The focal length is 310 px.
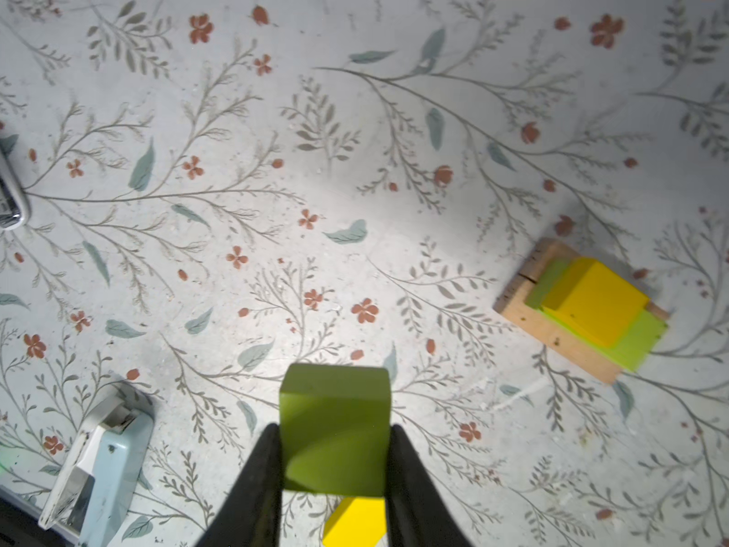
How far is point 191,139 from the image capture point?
0.625 feet

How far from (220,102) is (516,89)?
18.0cm

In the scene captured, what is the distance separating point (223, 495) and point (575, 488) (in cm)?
25.1

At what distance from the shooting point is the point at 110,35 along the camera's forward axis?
18.1 cm

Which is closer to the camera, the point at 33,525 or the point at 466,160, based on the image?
the point at 466,160

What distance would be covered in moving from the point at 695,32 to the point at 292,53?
8.72 inches

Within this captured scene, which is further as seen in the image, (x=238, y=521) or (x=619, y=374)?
(x=619, y=374)

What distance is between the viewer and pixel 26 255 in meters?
0.204

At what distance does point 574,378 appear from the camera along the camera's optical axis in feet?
0.692

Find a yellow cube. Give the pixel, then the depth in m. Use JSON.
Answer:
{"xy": [596, 299], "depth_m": 0.158}

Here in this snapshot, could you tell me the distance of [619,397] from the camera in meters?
0.212

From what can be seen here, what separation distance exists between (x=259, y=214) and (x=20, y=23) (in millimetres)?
200

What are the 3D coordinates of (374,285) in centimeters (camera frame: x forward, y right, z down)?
(20.4, 0.5, 0.7)

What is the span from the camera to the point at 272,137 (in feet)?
0.624

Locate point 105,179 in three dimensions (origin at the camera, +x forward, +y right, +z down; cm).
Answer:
(19.5, -18.0, -6.1)

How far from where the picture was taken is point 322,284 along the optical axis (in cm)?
20.4

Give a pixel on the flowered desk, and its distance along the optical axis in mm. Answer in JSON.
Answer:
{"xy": [244, 238], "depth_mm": 200}

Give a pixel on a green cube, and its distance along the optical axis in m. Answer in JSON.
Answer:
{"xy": [333, 401], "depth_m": 0.081}

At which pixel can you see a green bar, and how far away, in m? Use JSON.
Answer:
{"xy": [637, 340], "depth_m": 0.174}

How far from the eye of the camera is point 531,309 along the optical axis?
19.0cm

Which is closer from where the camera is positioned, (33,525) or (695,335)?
(695,335)
